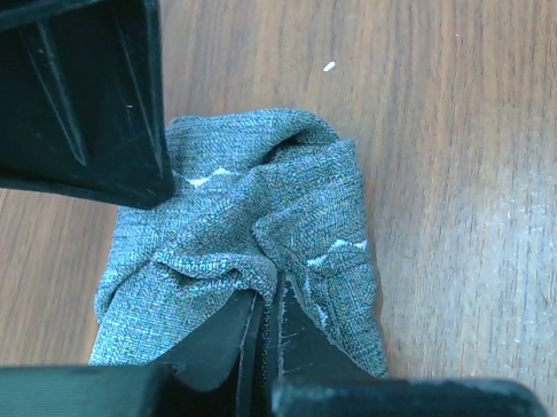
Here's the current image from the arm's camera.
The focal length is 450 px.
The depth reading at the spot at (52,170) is 4.5in.
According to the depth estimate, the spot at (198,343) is 3.5in from the camera.
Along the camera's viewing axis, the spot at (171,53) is 8.2in out.
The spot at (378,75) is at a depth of 7.0in.
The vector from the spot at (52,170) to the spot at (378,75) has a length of 4.9in.
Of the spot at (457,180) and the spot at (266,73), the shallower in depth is the spot at (457,180).
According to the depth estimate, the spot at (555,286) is 5.5in from the camera.
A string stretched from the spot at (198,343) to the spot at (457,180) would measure 4.4in.
